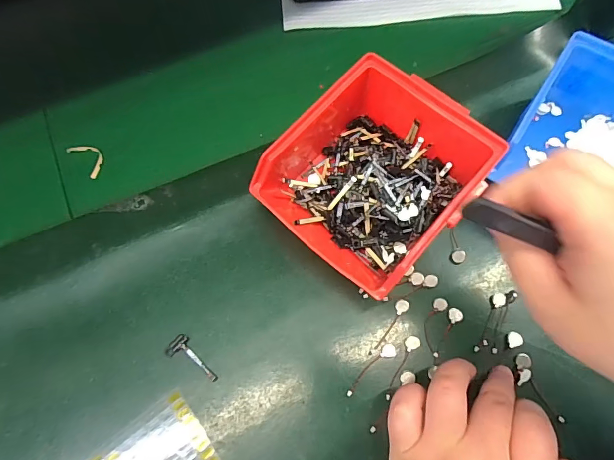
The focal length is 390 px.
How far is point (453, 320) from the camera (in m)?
0.273
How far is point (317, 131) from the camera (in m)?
0.250
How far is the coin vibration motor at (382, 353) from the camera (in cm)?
26.6
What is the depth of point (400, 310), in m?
0.274
